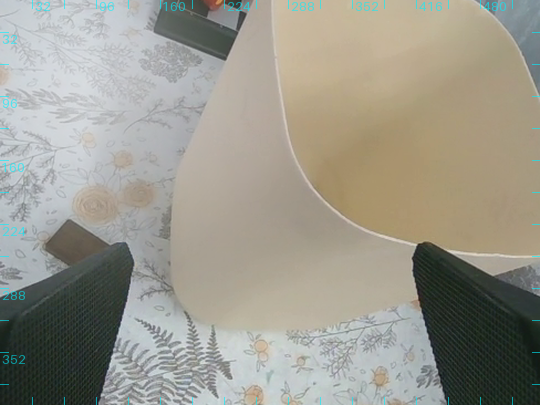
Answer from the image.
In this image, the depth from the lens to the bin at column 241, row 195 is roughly 26.4 cm.
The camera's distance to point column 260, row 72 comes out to 23.9 cm.
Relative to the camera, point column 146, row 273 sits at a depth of 42.8 cm.
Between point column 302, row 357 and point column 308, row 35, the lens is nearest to point column 308, row 35.
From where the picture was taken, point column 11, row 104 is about 44.1 cm away.
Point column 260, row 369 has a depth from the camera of 43.5 cm.
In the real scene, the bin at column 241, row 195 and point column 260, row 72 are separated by 6.7 cm, point to point.
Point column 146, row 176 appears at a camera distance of 46.7 cm.
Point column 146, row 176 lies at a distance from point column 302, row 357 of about 23.0 cm.
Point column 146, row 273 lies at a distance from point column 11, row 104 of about 20.2 cm.
